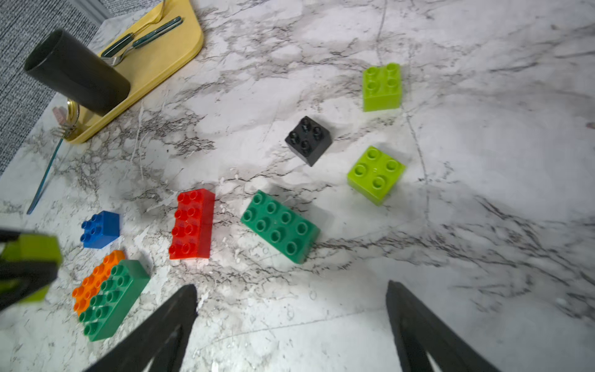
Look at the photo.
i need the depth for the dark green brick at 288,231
Approximately 0.170 metres
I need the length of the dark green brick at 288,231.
Approximately 0.066 metres
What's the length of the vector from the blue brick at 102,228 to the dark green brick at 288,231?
Approximately 0.240 metres
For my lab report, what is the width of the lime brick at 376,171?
Approximately 0.031 metres
